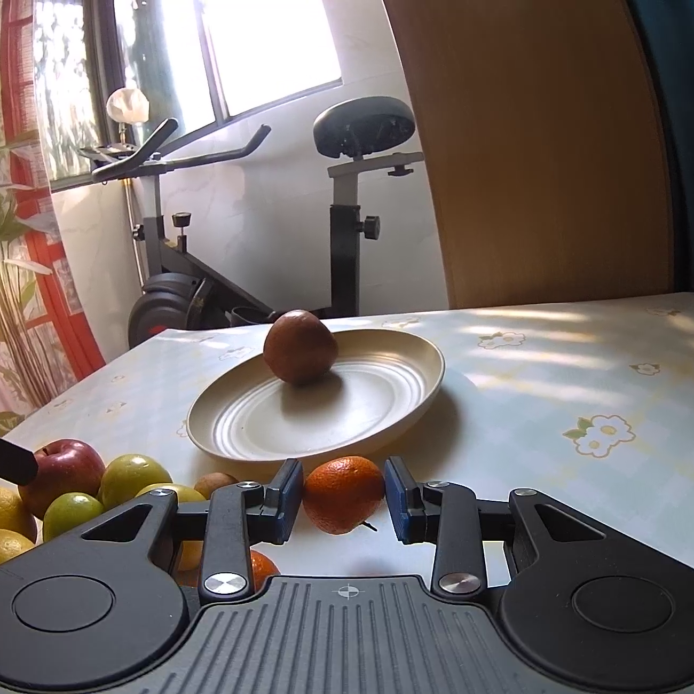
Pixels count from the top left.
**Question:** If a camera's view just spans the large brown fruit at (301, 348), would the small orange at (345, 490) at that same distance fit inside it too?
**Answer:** yes

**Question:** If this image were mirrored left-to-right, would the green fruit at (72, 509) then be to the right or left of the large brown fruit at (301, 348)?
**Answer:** right

